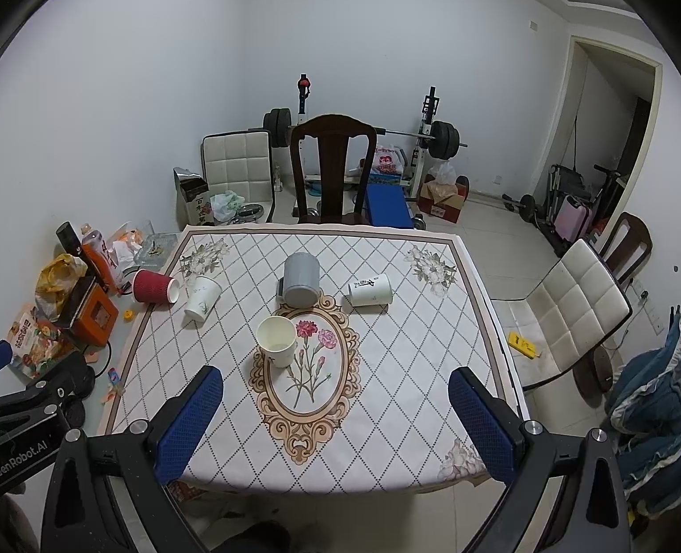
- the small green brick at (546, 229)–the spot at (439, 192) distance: Not in the image.
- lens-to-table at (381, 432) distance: 42.0 centimeters.
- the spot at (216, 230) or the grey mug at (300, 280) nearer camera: The grey mug at (300, 280).
